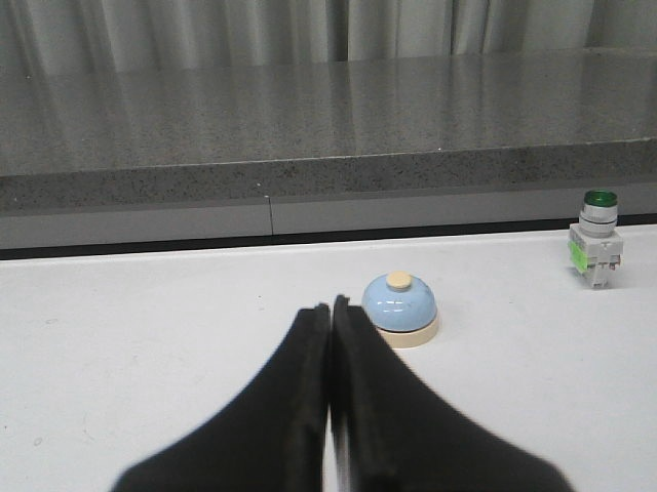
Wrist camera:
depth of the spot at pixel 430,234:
55.1 cm
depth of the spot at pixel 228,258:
52.0 cm
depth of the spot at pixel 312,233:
55.1 cm
